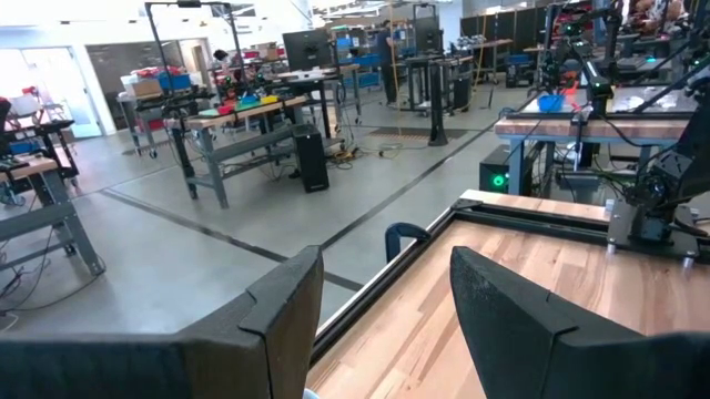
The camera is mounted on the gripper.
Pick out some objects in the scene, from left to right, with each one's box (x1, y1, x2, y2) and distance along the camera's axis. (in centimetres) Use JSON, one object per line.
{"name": "blue plastic bin", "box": [10, 140, 41, 155], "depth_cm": 380.8}
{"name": "cardboard box", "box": [124, 80, 162, 98], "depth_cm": 478.5}
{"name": "black computer monitor", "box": [283, 29, 334, 71], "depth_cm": 440.0}
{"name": "black computer tower", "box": [293, 124, 329, 193], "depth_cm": 349.6}
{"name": "blue plastic bin", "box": [359, 72, 379, 88], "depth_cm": 622.4}
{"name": "black computer monitor", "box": [415, 17, 443, 53], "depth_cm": 562.3}
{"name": "black computer tower", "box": [479, 144, 532, 196], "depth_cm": 222.7}
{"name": "blue plastic bin", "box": [506, 54, 531, 65], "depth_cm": 595.3}
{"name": "blue plastic bin", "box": [537, 94, 565, 112], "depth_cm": 189.0}

